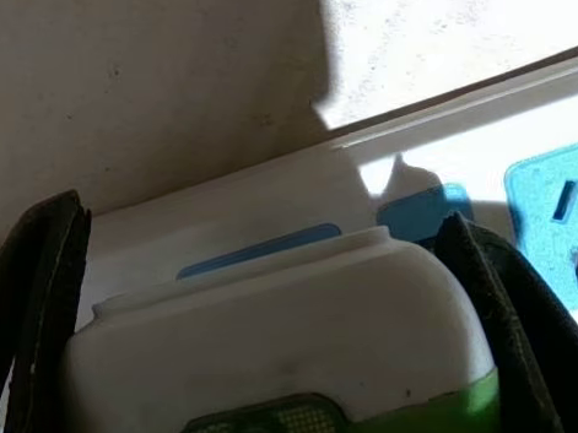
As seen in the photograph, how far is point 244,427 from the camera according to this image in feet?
0.254

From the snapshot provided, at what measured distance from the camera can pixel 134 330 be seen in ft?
0.275

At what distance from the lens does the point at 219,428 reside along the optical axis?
77mm

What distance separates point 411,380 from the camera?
8.0 centimetres
